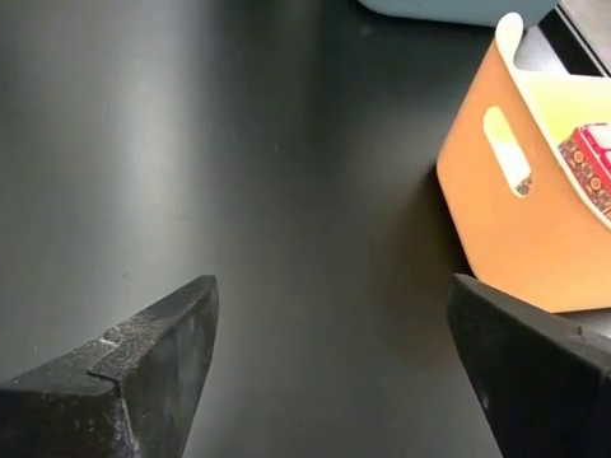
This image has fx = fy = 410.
How far am I from the yellow bin at pixel (x=535, y=242), measured at the fingertips, in m? around 0.167 m
